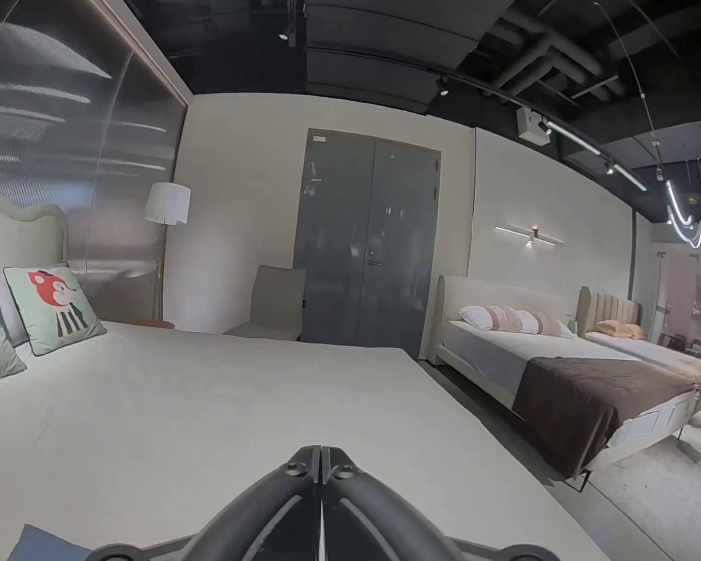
How far apart are point (410, 526) and point (121, 312) in real space, point to point?
A: 1.68 m
B: 2.64 m
C: 0.68 m
D: 1.07 m
B
Could you estimate how far point (522, 217) is from the camera?
A: 3.22 m
B: 6.20 m
A
Compared with point (317, 201), is point (121, 312) closer to the camera?
A: Yes
B: No
A
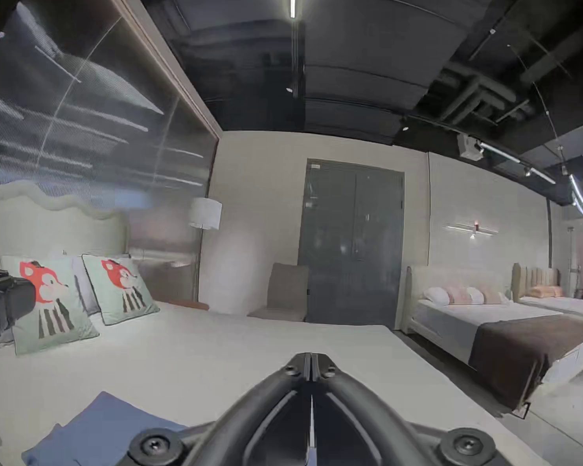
How far apart are point (177, 142) and point (423, 219) in real space, point to point?
A: 3.39 m
B: 2.06 m
A
Could you estimate how far point (347, 248) is from the camera?
A: 8.99 m
B: 5.13 m
C: 2.92 m
D: 1.67 m
C
